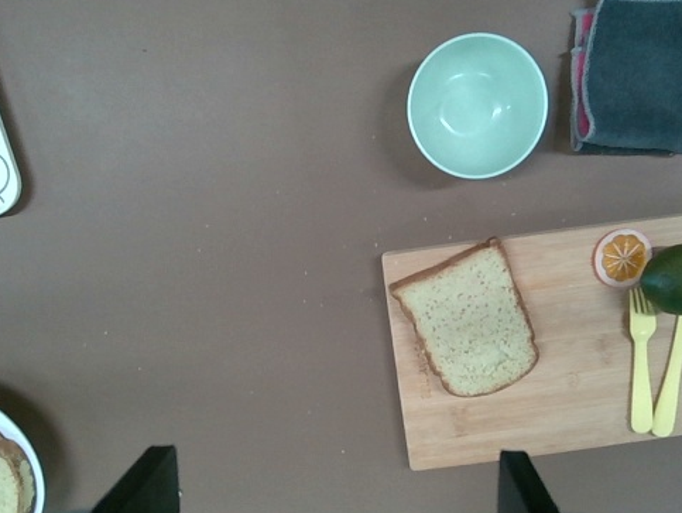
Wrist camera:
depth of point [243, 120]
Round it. Approximately 53 centimeters
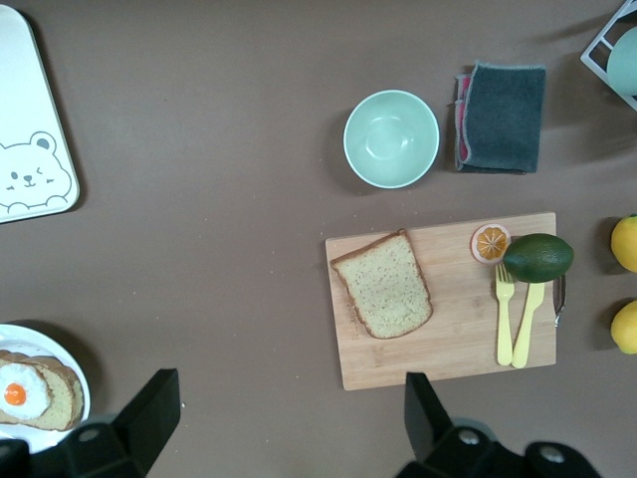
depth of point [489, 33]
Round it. Approximately 51 centimeters
